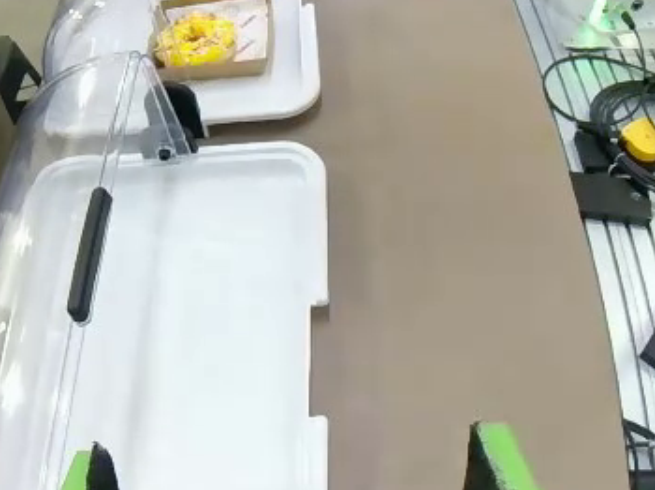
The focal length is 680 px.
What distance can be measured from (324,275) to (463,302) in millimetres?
125

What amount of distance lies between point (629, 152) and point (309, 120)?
43.5 cm

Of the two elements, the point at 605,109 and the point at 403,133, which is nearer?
the point at 403,133

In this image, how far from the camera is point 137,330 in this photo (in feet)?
1.901

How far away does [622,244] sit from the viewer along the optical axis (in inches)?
30.68

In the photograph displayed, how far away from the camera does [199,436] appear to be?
52.2cm

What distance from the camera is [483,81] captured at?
72.9cm

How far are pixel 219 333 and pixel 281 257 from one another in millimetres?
91

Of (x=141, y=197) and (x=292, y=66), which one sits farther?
(x=292, y=66)

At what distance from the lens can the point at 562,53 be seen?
3.164 feet

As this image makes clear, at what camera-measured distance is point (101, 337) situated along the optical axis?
0.577 meters

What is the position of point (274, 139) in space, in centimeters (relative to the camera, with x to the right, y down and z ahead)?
(-5.4, -10.9, 69.2)

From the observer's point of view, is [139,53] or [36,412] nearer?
[36,412]

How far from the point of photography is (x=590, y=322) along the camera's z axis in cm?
57.1

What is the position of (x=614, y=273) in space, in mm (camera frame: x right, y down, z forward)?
(343, 33, 760)

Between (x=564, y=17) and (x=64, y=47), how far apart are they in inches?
30.29

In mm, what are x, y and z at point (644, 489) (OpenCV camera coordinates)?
(320, 236, 593)

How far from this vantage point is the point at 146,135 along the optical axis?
634mm

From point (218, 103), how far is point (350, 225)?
198mm

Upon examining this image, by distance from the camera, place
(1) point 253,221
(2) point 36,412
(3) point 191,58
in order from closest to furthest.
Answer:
(2) point 36,412
(1) point 253,221
(3) point 191,58

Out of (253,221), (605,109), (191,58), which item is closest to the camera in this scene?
(253,221)

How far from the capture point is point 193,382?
54.9 cm

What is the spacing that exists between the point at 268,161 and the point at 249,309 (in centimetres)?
15.5
